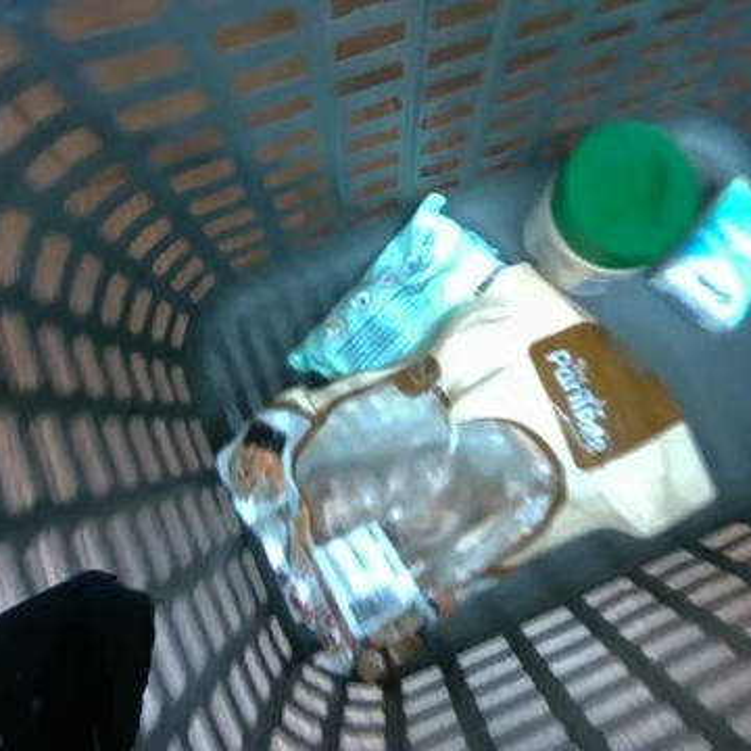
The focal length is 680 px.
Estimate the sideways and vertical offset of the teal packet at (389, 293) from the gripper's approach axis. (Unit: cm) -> Move 3.3 cm left and 4.4 cm down.
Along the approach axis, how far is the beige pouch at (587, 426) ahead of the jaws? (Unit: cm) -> The beige pouch at (587, 426): 21.4 cm.
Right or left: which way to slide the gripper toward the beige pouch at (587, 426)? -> Pretty sure it's right.
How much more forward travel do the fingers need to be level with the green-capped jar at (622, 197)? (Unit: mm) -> 257 mm.
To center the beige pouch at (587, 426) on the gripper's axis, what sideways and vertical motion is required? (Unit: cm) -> Shift 6.5 cm right and 9.4 cm down.
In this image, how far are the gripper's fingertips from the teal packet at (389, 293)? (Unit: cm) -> 27.2 cm away.
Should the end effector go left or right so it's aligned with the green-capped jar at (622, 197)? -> That's right.
